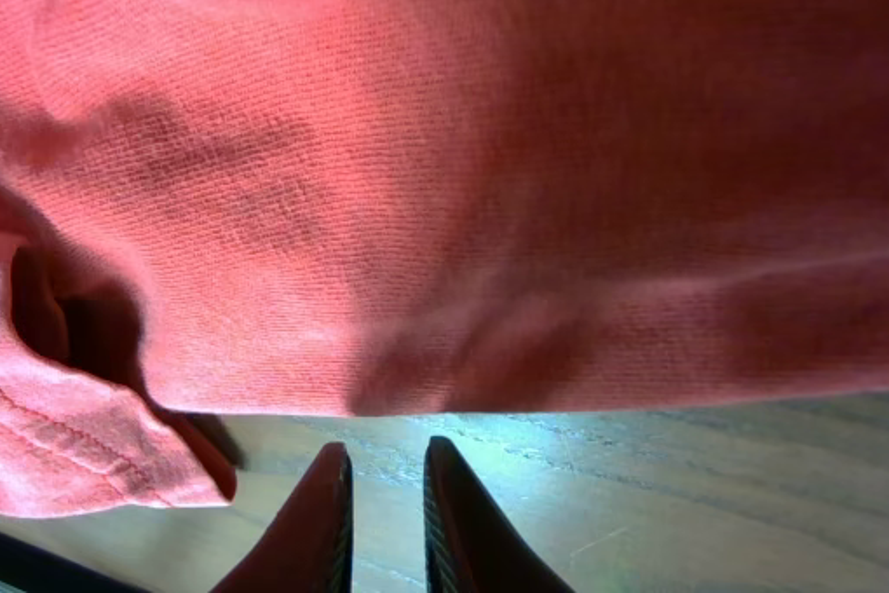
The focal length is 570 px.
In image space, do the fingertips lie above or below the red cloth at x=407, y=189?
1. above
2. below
2
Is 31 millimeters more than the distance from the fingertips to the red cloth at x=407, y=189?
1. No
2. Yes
1
